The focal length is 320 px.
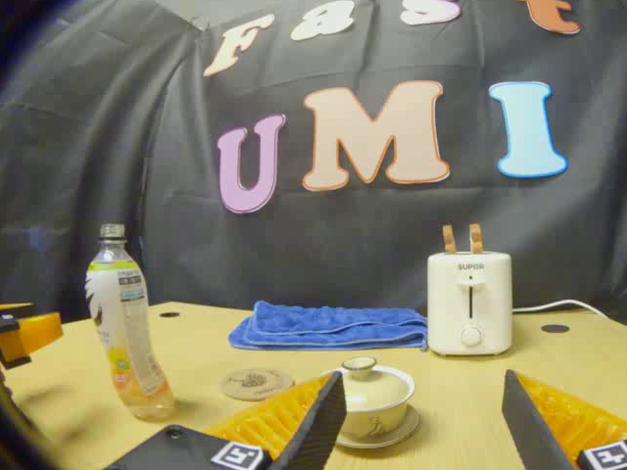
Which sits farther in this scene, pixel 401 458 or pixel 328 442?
pixel 401 458

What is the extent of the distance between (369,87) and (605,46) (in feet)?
2.502

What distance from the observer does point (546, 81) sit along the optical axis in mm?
576

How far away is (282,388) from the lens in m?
0.344

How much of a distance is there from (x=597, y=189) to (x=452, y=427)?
69.9 cm

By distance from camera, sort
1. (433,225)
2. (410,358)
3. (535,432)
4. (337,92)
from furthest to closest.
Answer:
(337,92)
(433,225)
(410,358)
(535,432)

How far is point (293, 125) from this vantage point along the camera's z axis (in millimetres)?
860

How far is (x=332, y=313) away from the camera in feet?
1.984

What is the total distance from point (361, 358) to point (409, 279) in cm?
54.7

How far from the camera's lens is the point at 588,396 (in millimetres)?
194

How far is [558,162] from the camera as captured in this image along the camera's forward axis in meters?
0.564

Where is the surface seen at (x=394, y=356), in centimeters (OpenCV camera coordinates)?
(11.4, 21.5, 44.0)

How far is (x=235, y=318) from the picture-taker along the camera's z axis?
2.441 ft

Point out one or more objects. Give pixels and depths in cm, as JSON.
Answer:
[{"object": "coaster", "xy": [256, 383], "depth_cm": 36.1}, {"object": "teacup", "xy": [376, 400], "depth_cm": 20.1}]

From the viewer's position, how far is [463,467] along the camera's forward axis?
15.6 cm

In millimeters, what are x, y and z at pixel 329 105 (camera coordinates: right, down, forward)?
(18, -402, 806)

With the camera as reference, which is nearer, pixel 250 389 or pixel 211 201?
pixel 250 389

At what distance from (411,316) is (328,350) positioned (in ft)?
0.602
